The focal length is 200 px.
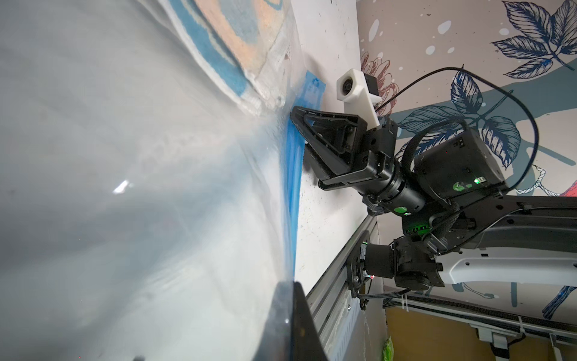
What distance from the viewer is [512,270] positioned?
289 mm

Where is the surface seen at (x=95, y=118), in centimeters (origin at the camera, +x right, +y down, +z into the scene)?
(-7.9, -2.2, 8.3)

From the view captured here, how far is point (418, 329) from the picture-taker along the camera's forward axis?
69.1 cm

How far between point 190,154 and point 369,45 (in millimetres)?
810

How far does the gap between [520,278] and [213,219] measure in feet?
1.392

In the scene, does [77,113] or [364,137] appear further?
[364,137]

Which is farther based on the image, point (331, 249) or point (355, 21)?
point (355, 21)

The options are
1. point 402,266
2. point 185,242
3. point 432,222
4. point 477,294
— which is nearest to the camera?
point 185,242

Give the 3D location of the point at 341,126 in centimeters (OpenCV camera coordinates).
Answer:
(6.2, -5.3, 22.8)

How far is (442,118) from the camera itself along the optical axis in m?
0.604

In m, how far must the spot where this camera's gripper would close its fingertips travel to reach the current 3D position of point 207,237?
0.061

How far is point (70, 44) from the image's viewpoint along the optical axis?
0.078 m

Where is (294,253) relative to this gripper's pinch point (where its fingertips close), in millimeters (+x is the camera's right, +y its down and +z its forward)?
(8, 29, 129)

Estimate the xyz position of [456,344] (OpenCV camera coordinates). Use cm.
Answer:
(53.1, 49.0, 63.2)

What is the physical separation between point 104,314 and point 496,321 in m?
0.875

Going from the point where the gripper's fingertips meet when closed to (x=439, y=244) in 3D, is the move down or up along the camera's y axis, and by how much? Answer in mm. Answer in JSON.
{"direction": "down", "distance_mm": 32}

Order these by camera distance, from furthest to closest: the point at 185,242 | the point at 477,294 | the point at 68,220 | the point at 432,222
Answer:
the point at 477,294, the point at 432,222, the point at 185,242, the point at 68,220

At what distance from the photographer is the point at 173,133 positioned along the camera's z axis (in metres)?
0.110

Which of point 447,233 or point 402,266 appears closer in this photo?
point 447,233

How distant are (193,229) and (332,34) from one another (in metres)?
0.441

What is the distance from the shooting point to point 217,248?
133 mm

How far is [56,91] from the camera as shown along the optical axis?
74 millimetres

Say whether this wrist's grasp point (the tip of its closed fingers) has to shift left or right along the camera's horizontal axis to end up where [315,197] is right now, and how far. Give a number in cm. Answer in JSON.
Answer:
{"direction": "right", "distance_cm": 4.0}

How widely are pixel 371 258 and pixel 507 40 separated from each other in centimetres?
63.2

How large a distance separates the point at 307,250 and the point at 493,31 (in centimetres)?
74.1

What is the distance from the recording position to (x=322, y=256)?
0.963ft

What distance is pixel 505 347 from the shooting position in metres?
0.562
